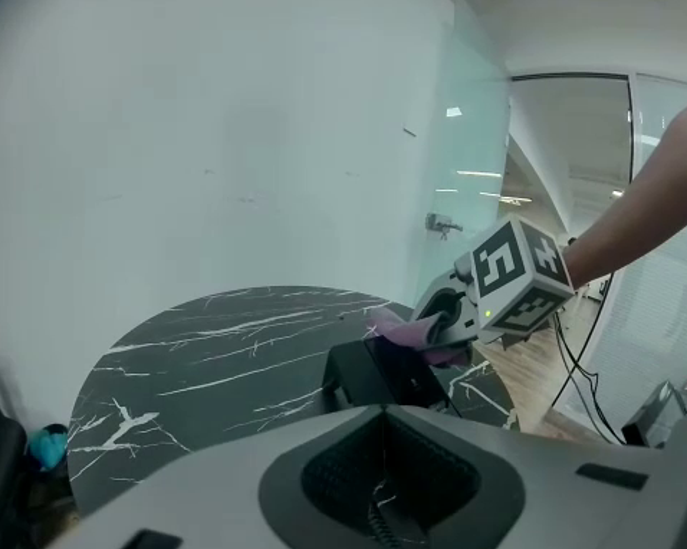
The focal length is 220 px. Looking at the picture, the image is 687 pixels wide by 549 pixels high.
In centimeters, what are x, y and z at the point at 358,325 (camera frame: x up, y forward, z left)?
(-12.7, 53.0, -3.6)

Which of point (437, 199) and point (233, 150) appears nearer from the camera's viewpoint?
point (233, 150)

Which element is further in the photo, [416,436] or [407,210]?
[407,210]

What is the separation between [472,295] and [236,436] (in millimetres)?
319

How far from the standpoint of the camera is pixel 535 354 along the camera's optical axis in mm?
1735

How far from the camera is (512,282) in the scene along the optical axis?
5.30 inches

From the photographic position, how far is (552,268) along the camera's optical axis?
12.7 centimetres

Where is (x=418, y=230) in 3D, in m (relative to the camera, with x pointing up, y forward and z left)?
(0.230, 1.054, -0.375)

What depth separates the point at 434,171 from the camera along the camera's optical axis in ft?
3.313

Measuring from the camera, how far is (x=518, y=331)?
0.514ft

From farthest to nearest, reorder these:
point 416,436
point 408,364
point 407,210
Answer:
point 407,210 → point 408,364 → point 416,436

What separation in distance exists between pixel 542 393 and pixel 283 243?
87.35 inches

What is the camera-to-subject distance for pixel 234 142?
61.6 centimetres

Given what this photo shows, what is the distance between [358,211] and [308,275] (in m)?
0.325

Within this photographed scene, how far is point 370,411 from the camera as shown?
88 mm

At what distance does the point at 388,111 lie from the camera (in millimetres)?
823

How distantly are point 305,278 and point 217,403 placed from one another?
59.7cm

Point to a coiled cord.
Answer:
(393,543)
